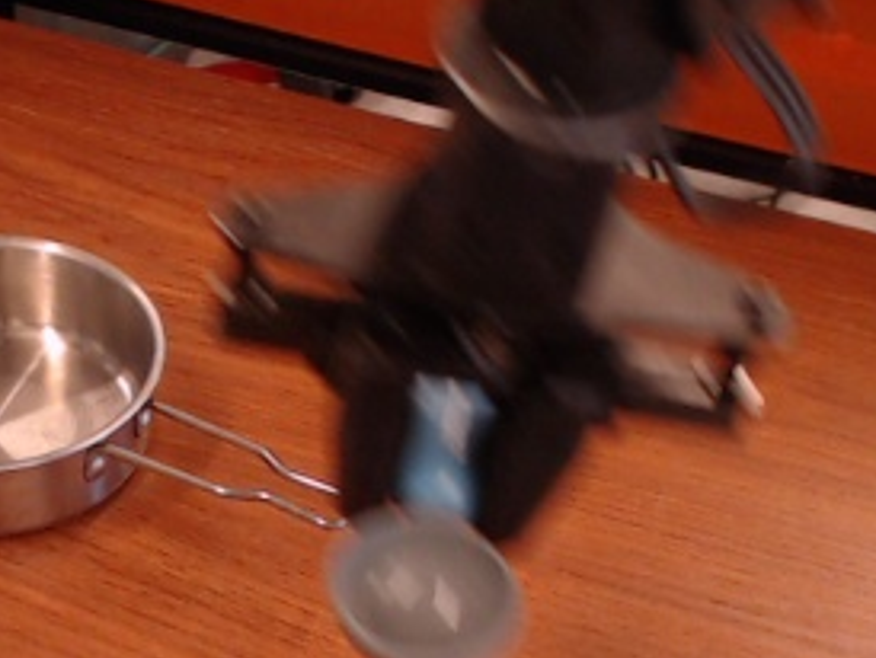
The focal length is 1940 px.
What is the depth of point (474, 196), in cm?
31.8
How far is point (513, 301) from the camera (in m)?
0.335
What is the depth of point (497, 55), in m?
0.303
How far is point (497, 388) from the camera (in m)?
0.361
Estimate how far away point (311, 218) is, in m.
0.344
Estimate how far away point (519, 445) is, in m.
0.362
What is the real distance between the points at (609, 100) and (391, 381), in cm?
7.4
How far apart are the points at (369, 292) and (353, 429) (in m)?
0.027
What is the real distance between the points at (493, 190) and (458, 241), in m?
0.013
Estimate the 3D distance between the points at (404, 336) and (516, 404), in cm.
4.1
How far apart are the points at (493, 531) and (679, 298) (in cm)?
6.3
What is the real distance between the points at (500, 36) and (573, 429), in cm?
7.9
